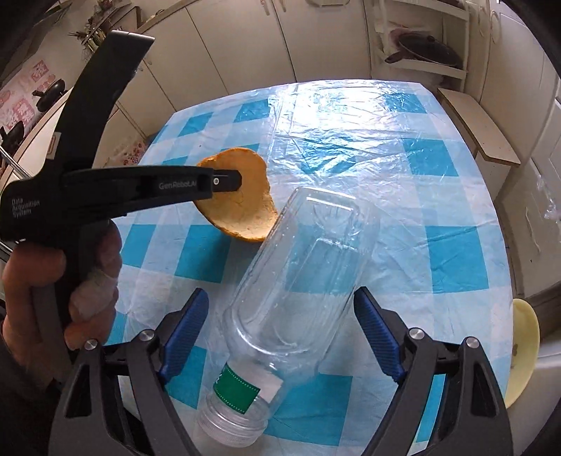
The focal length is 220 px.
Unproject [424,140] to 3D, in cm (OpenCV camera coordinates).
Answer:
(16.3, -10.7, 18.7)

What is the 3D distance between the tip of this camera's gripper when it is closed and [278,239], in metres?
0.04

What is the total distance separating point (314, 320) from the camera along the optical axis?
13.3cm

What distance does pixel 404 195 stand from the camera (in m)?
0.17

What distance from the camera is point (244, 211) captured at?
0.546 ft

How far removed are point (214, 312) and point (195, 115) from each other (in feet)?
1.17

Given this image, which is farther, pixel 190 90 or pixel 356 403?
pixel 190 90

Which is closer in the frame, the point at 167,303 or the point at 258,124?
the point at 167,303

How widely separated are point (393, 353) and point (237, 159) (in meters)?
0.17

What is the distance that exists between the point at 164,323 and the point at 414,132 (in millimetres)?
288

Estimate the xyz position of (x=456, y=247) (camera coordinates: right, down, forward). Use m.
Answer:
(0.142, 0.010, 0.131)

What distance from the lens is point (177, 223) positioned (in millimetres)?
222

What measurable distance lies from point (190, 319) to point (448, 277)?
174 mm

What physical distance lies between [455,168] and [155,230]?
344mm

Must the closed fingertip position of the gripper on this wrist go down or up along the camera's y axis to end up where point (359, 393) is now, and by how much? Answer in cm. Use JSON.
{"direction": "down", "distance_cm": 6.8}

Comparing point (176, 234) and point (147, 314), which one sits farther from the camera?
point (176, 234)

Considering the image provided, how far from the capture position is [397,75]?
0.57 metres

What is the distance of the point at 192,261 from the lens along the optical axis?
0.19 meters

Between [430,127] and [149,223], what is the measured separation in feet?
1.22

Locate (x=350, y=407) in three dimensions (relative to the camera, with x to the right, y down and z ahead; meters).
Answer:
(0.047, 0.115, 0.104)

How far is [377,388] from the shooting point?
10.5cm

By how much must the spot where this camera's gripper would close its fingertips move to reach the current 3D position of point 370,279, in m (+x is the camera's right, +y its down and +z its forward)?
(0.064, -0.005, 0.015)

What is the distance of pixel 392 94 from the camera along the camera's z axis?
0.24 metres

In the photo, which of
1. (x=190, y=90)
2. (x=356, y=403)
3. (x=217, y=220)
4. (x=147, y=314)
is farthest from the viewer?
(x=190, y=90)

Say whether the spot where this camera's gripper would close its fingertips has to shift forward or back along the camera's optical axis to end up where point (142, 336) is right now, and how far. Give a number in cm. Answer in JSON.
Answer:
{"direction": "back", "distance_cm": 6.1}

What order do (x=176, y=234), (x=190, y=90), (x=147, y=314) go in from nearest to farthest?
(x=147, y=314) < (x=176, y=234) < (x=190, y=90)

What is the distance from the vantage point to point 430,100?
0.22m
